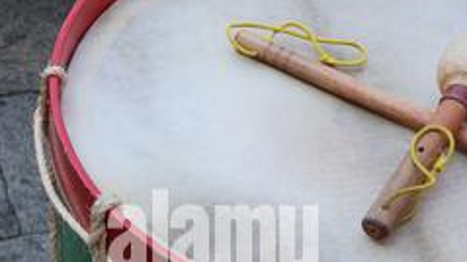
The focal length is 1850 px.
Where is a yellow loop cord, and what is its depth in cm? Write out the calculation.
Location: (303, 36)
Edge pixels: (227, 28), (368, 55)
Span in pixels = √((368 - 227)² + (55 - 28)²) = 144 px
Real span ≈ 12.4 cm
Depth = focal length · real span / span in pixels = 1850 · 12.4 / 144 = 159.3 cm
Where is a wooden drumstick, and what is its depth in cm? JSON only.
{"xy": [378, 100], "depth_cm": 151.3}
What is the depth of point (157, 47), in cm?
157.0
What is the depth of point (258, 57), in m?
1.559
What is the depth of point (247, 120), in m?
1.507
